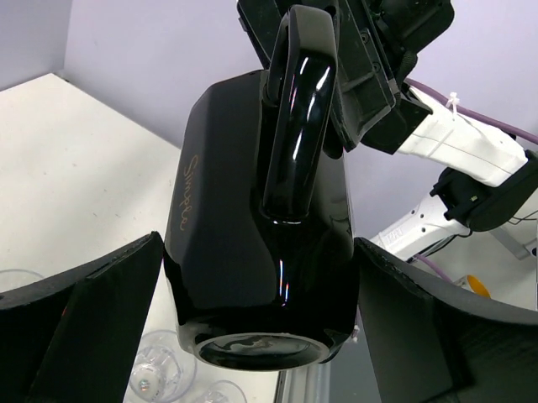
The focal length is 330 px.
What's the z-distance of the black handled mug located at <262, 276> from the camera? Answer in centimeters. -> 10 centimeters.
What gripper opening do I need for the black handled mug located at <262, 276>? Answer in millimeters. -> 71 millimeters.
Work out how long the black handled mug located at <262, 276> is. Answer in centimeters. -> 12 centimeters.
